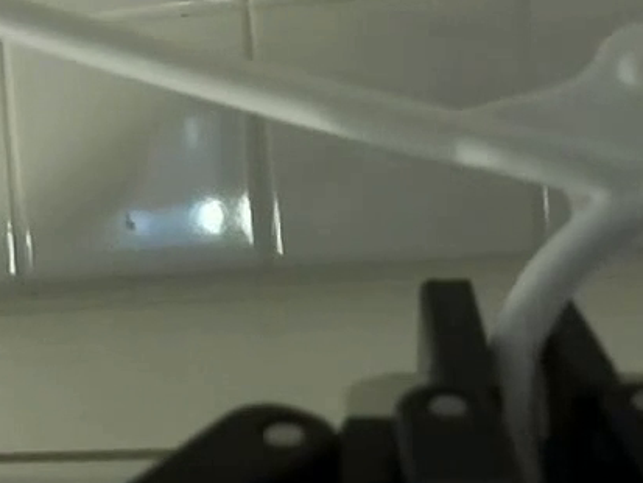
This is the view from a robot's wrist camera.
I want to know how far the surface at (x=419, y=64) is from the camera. Approximately 472 mm
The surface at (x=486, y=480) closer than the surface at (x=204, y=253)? Yep
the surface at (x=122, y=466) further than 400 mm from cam Nope
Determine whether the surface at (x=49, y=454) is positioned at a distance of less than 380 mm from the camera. Yep
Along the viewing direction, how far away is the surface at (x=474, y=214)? Approximately 474 mm
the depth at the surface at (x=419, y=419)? Approximately 125 mm
